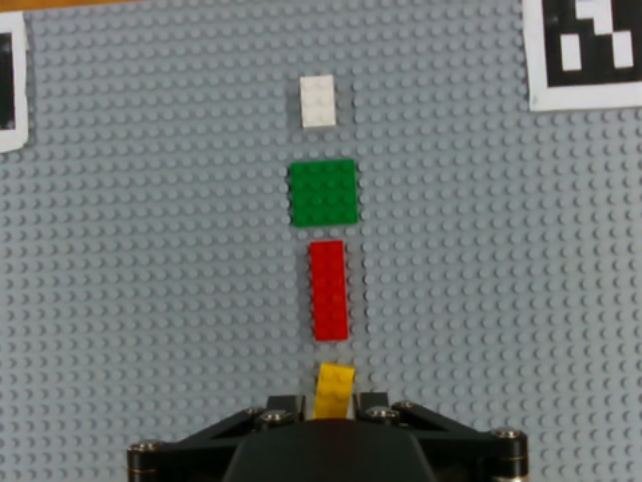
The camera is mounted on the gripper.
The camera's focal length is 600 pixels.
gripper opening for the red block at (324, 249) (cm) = 1.6
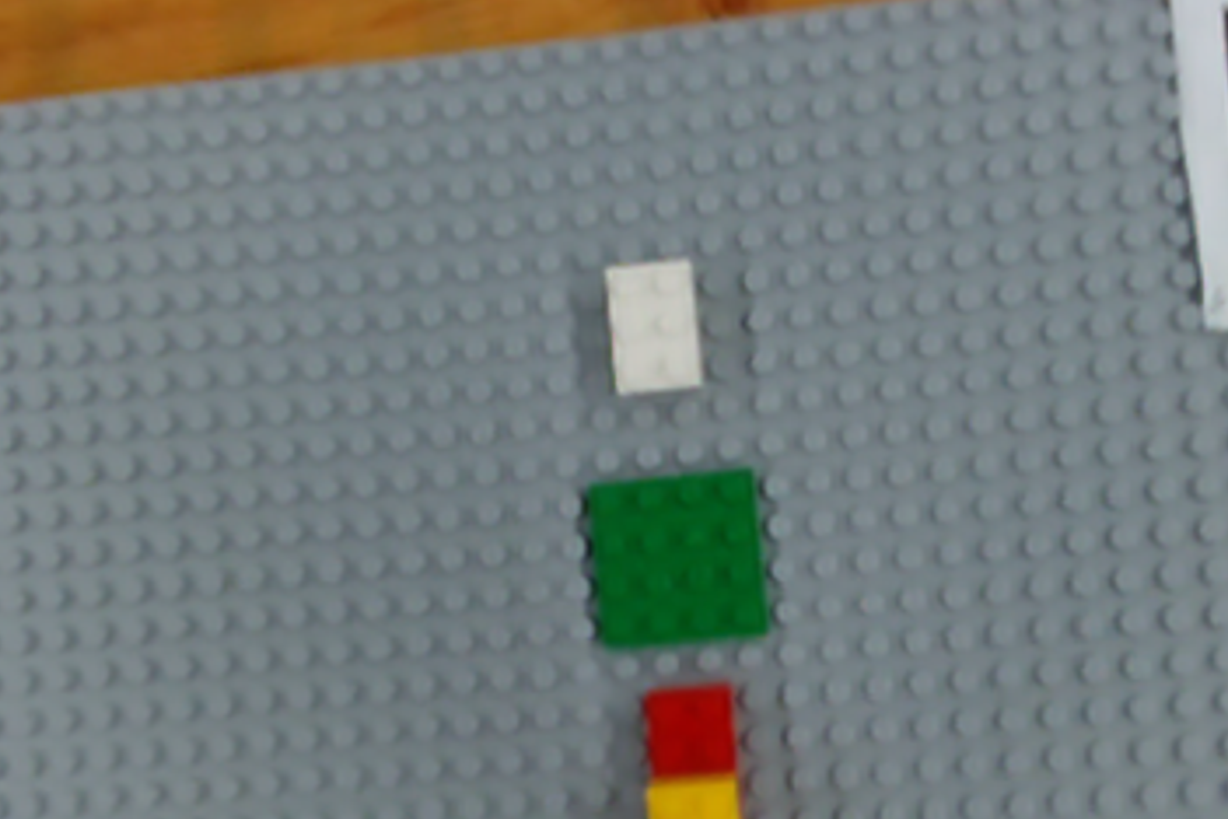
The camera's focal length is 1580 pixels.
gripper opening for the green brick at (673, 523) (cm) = 3.2
